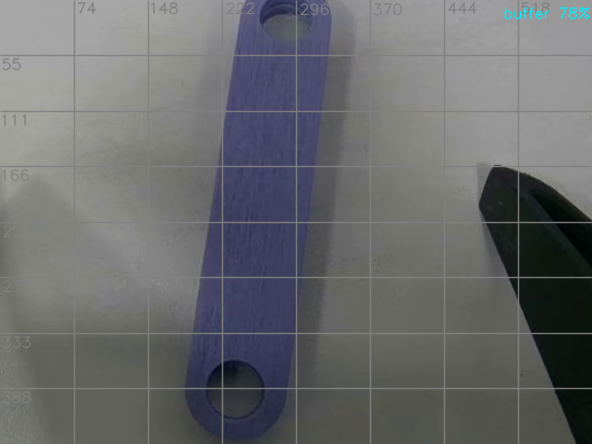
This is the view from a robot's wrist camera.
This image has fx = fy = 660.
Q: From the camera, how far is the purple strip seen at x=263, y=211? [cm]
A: The depth is 12.4 cm.
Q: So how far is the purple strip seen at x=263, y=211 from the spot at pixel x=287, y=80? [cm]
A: It comes to 2.6 cm.
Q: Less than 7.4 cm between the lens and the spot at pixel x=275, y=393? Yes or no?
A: no
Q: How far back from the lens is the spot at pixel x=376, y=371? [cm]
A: It's 12.5 cm away.
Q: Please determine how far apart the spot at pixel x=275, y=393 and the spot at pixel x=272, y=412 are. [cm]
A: Approximately 0.3 cm.
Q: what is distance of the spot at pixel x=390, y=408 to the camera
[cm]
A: 12.4 cm, roughly.
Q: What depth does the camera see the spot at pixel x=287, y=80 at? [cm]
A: It's about 12.9 cm away.
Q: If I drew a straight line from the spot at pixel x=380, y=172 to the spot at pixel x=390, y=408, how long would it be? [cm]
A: The distance is about 4.5 cm.
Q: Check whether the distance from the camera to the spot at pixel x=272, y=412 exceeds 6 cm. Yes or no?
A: yes
